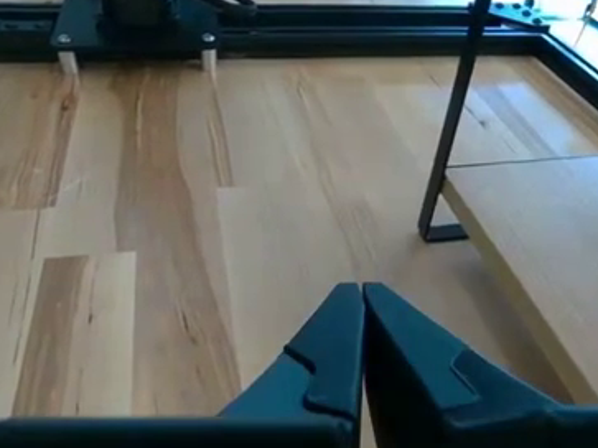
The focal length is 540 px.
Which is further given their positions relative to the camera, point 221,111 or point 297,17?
point 297,17

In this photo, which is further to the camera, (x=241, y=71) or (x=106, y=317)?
(x=241, y=71)

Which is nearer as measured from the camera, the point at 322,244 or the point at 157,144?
the point at 322,244

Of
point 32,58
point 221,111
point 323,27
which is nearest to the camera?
point 221,111

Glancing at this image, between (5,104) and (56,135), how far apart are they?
2.29 inches

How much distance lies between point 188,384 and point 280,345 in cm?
4.3

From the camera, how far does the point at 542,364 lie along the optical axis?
242 millimetres

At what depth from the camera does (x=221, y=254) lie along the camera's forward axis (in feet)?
0.92

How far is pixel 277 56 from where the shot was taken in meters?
0.46

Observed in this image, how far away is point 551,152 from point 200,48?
27.6cm

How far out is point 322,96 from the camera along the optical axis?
16.38 inches

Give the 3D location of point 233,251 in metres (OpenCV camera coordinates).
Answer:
(-0.034, 0.014, 0.283)

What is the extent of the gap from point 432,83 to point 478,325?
0.26 m

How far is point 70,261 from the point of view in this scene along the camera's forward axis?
26.9cm

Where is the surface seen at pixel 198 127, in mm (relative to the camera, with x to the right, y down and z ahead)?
(-69, -66, 369)

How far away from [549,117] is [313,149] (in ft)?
0.66

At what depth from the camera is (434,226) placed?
0.30m

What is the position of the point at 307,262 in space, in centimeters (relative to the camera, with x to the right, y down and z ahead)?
(0.5, 2.0, 28.1)

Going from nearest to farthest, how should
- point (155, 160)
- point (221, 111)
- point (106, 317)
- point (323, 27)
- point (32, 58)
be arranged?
point (106, 317) → point (155, 160) → point (221, 111) → point (32, 58) → point (323, 27)

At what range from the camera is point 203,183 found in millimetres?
324

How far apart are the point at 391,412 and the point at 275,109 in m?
0.34

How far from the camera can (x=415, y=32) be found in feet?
1.60

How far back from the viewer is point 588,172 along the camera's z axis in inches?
11.04
